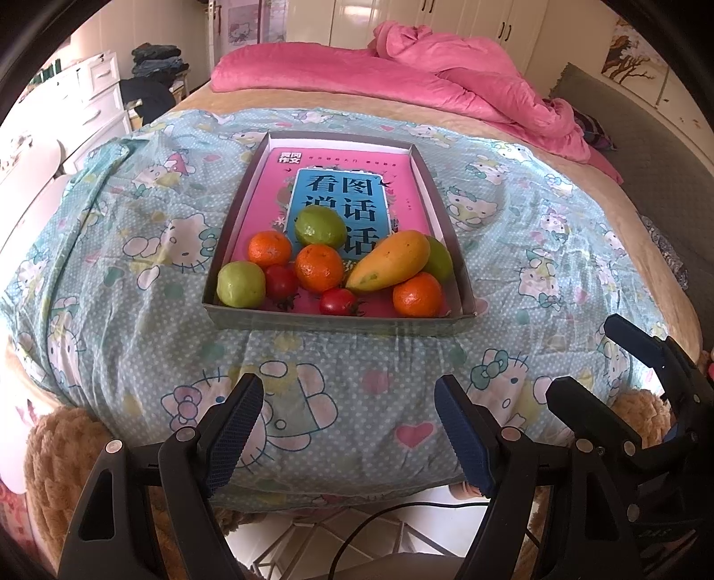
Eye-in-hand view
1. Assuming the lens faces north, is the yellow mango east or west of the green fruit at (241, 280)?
east
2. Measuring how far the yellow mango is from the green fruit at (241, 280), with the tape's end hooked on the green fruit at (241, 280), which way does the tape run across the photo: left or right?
right
